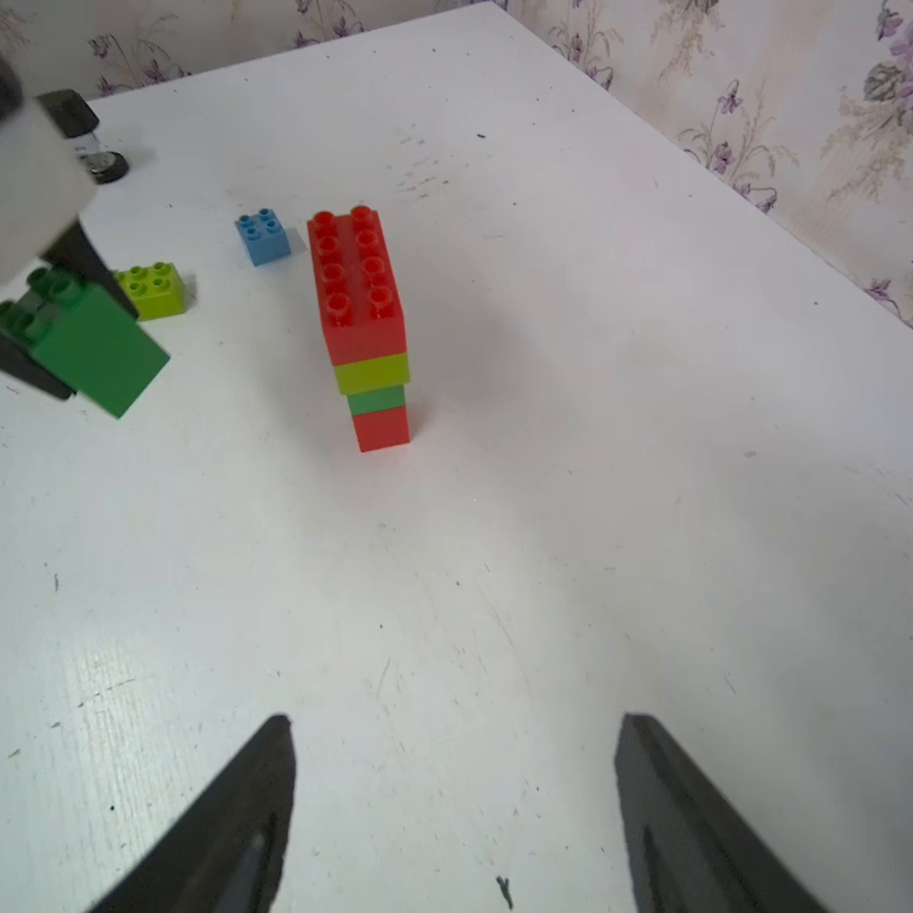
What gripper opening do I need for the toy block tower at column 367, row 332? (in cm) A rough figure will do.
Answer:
approximately 3 cm
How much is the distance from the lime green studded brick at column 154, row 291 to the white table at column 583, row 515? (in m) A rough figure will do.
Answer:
approximately 0.33 m
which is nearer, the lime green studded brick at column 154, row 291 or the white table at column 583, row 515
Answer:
the white table
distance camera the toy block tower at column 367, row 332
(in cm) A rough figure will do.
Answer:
approximately 21 cm
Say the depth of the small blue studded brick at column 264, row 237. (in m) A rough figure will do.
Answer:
approximately 0.40 m
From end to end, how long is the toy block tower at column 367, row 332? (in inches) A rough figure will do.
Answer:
approximately 5 in
